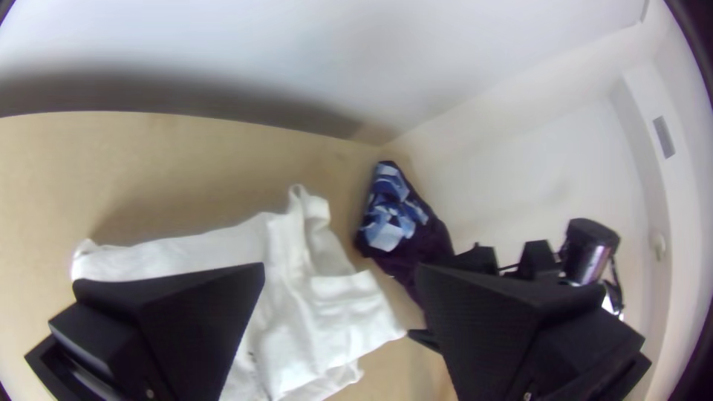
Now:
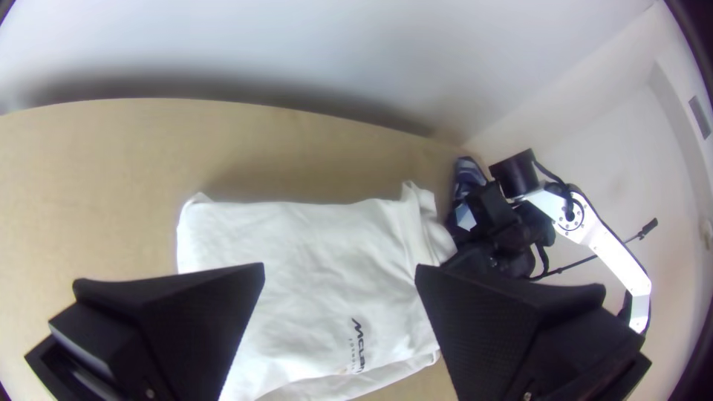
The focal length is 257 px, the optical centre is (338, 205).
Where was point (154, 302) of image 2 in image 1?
on the gripper
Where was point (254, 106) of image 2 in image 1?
[128, 114]
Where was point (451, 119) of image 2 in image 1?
[379, 114]
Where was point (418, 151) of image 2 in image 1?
[327, 156]
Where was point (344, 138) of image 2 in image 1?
[230, 147]
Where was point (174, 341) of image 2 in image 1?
on the gripper
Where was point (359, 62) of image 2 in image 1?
[271, 51]
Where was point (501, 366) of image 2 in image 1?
on the gripper
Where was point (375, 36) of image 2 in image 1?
[290, 21]
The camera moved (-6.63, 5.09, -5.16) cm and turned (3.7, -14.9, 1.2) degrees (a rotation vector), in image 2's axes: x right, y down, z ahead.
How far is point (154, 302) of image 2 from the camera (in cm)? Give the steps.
Same point in image 1: it moves with the camera, so can't triangulate
Depth by eye ≈ 4.0 cm
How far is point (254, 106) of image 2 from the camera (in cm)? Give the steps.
Same point in image 1: (128, 114)
Lens distortion: too large to triangulate
Depth by eye ≈ 32.2 cm
